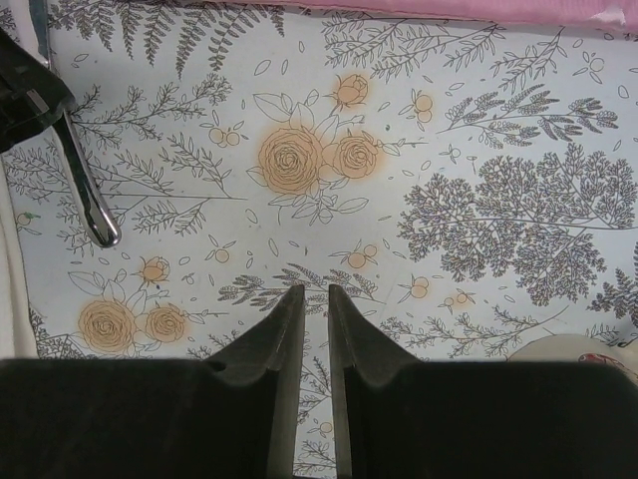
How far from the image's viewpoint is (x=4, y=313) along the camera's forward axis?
0.27 metres

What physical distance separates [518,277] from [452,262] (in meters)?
0.05

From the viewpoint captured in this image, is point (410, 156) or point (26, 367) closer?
point (26, 367)

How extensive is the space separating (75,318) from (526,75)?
0.34 meters

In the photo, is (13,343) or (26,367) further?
(13,343)

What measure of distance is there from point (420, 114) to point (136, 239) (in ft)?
0.66

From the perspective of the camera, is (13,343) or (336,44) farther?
(13,343)

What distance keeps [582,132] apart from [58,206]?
33.9cm

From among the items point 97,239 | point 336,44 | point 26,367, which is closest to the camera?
point 26,367

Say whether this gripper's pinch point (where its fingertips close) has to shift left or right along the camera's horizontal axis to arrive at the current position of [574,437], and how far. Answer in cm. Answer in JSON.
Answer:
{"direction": "right", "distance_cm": 2.1}

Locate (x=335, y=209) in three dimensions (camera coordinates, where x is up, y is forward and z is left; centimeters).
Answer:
(2.2, 25.4, -1.0)

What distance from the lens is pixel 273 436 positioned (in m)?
0.06

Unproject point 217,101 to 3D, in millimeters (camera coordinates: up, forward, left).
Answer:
(87, 239, 62)

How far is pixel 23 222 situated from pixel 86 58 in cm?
11.4

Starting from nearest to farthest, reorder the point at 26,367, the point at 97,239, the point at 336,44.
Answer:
the point at 26,367 < the point at 336,44 < the point at 97,239

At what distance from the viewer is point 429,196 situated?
0.25 meters

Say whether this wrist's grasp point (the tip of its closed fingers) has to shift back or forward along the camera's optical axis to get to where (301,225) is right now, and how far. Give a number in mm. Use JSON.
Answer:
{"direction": "forward", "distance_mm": 107}

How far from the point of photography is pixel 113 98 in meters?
0.24

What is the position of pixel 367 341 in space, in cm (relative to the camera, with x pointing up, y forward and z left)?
(-2.3, 9.1, -1.1)

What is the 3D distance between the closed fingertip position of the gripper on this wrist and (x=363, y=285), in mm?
120

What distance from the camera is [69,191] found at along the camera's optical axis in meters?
0.25

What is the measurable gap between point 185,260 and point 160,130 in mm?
85

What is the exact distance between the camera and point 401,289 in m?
0.27

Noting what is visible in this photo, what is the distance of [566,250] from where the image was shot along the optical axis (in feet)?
0.85

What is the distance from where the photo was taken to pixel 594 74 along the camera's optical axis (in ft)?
0.77

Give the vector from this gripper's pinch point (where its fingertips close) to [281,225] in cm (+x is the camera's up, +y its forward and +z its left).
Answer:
(3.1, 10.7, 2.3)

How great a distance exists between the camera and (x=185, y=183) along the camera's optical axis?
250 mm
